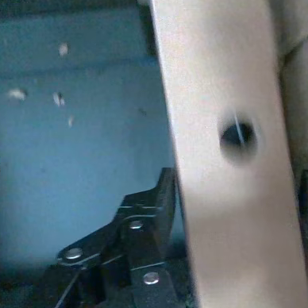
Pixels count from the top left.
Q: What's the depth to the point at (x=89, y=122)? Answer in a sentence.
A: The point at (x=89, y=122) is at a depth of 0.314 m.
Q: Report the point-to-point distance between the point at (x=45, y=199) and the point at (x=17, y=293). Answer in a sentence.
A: The point at (x=45, y=199) and the point at (x=17, y=293) are 0.085 m apart.
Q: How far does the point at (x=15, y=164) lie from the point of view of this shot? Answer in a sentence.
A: The depth of the point at (x=15, y=164) is 0.319 m.
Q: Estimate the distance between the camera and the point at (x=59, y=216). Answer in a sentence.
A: The distance from the camera to the point at (x=59, y=216) comes out to 0.324 m.
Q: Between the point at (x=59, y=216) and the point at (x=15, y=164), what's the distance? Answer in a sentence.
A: The vector from the point at (x=59, y=216) to the point at (x=15, y=164) has a length of 0.057 m.
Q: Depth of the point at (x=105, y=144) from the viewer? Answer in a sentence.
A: Along the camera's viewing axis, the point at (x=105, y=144) is 0.315 m out.
